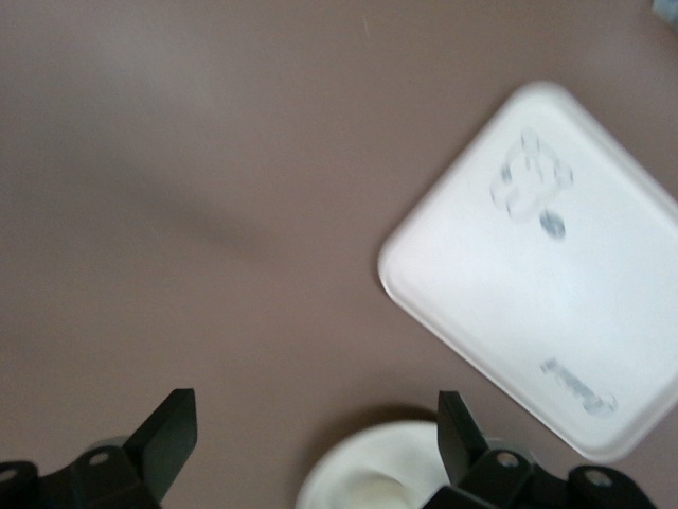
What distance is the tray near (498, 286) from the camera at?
About 36.2 centimetres.
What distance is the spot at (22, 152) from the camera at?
About 32.8 centimetres.
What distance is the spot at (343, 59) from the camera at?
About 33.0 centimetres.
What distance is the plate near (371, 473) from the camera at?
About 38.5 centimetres.
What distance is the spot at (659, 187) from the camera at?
About 35.9 centimetres.
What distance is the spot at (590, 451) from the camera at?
About 39.3 centimetres.
